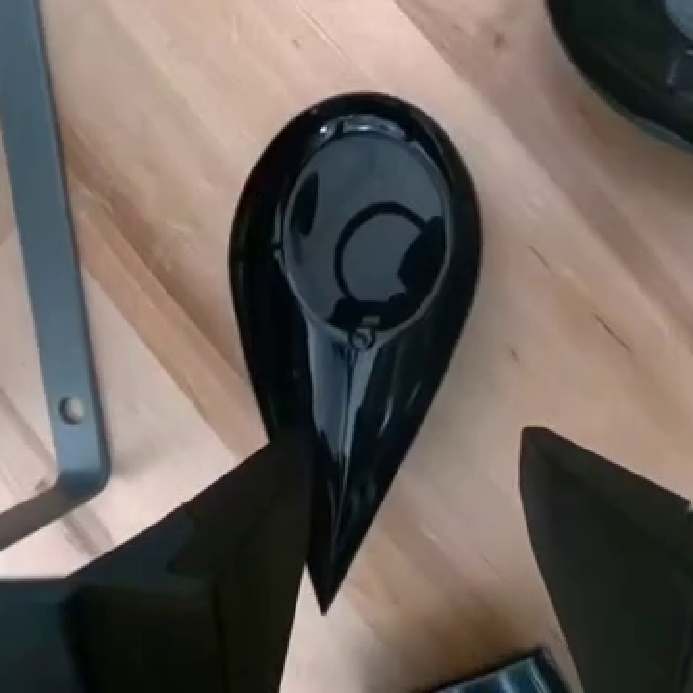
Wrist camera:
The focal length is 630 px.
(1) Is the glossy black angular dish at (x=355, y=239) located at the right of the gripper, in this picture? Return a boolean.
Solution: False
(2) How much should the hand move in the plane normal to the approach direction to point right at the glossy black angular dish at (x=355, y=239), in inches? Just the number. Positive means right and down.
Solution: (-0.5, -1.4)
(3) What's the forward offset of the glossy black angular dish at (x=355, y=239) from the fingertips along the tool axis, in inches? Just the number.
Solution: 0.8
